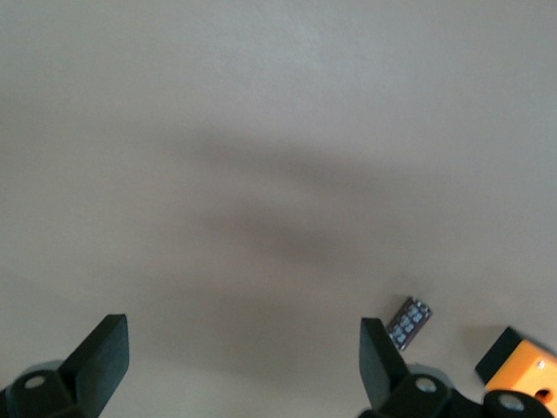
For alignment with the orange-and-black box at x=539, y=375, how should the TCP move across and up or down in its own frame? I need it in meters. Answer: 0.31m to the right and 0.19m down.
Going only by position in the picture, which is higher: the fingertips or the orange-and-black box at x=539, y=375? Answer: The fingertips.
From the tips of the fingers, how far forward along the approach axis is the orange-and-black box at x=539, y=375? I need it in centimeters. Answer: 26cm.
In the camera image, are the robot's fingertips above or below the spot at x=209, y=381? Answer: Above.
